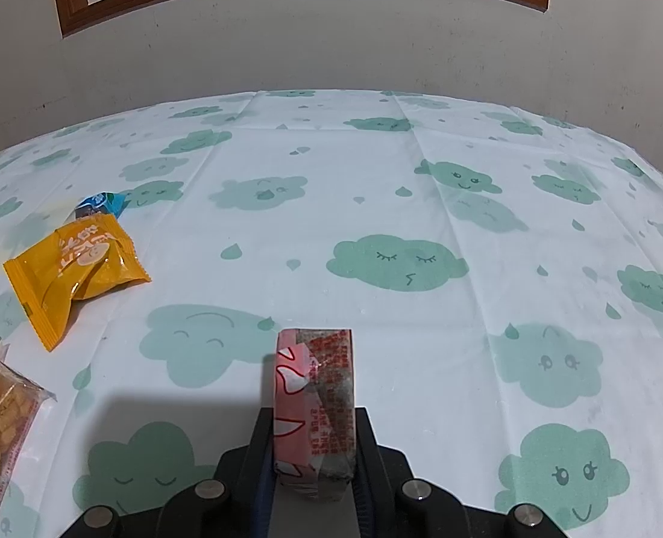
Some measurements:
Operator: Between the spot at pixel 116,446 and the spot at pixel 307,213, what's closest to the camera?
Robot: The spot at pixel 116,446
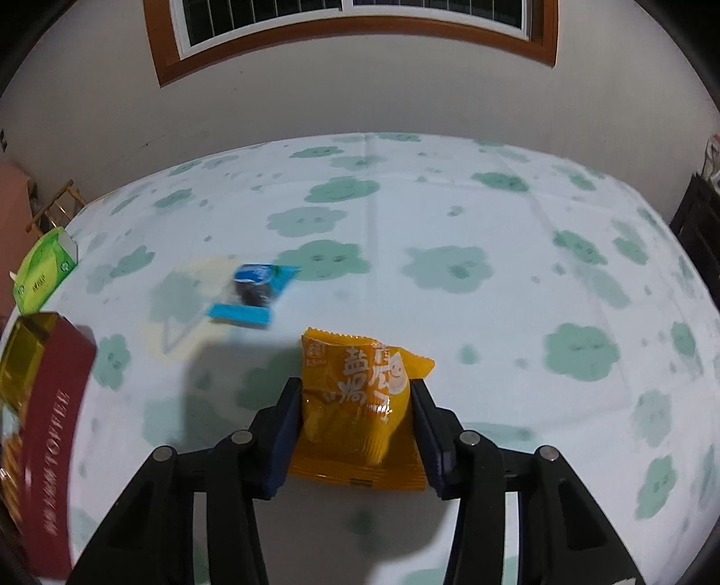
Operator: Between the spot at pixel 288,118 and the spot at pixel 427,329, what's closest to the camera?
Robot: The spot at pixel 427,329
